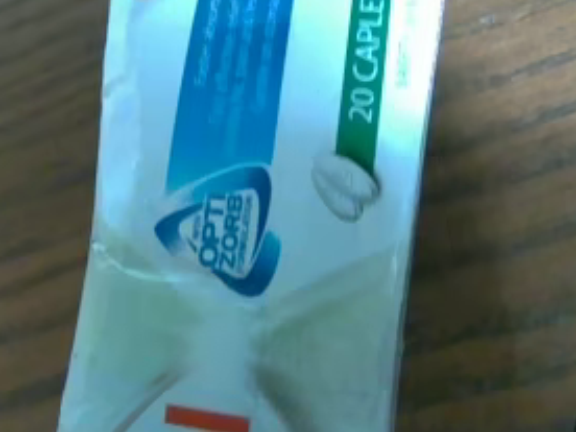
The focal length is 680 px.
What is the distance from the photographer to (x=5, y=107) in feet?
0.460

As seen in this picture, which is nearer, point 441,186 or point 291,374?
point 291,374

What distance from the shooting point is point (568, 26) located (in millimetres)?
125

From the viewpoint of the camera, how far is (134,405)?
0.098 metres

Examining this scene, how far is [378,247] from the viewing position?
98mm

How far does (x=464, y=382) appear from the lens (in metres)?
0.123

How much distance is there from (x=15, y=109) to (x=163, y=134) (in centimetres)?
5.6

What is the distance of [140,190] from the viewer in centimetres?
10.0

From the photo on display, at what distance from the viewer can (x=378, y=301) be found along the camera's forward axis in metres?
0.097

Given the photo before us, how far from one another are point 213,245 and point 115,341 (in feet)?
0.067

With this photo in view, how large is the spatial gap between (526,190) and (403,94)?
1.52 inches

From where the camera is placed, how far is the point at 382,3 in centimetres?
9.8

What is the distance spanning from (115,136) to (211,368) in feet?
0.124

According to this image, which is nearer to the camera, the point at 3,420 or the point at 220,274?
the point at 220,274

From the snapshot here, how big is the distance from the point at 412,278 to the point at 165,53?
0.060 meters

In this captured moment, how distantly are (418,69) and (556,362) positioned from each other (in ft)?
0.191

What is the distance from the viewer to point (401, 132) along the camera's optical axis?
0.326 ft

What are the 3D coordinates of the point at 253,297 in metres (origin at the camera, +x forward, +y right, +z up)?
(0.097, -0.005, -0.011)

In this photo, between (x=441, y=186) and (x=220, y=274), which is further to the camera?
(x=441, y=186)

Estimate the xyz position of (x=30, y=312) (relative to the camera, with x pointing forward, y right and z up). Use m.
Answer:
(0.135, -0.052, -0.019)

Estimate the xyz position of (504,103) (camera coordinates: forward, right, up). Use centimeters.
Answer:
(12.6, 4.0, 2.1)
